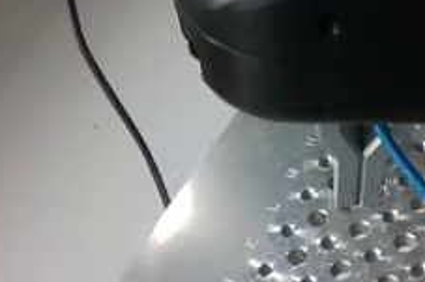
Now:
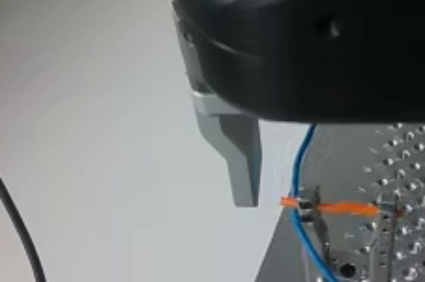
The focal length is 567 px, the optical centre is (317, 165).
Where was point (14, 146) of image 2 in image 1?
[147, 56]
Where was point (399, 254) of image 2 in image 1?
out of view
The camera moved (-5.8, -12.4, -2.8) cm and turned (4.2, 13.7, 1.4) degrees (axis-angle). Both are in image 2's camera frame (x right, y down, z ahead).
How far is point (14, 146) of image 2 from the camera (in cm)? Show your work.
Same point in image 1: (147, 56)
Lens distortion: small
Without the rotation = (147, 56) rotated by (-4.2, -13.7, -1.4) degrees = (-15, 96)
Disparity in y = 96 - 146 = -50 px
Pixels from centre = 96 - 165 = -69 px
Depth = (focal length * move down - pixels from centre * move ahead) / disparity = (567 * (-12.4) - (-69) * (-2.8)) / (-50) = (-7030.8 - 193.2) / (-50) = -7224 / (-50) = 144.5 cm
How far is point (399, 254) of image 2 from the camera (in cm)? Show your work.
Same point in image 1: out of view, so can't triangulate
Depth by eye ~ 36.3 cm
